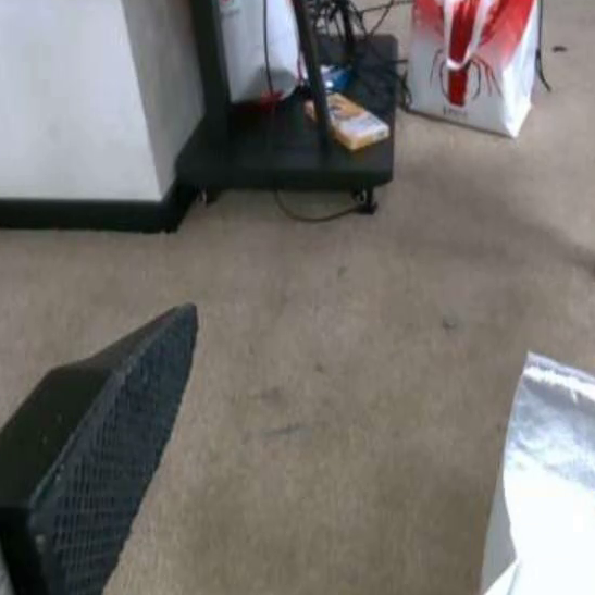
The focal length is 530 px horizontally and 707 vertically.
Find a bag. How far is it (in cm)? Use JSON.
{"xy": [474, 15], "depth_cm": 113.5}
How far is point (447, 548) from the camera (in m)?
0.554
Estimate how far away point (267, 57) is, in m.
1.035
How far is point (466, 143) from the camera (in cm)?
121.4
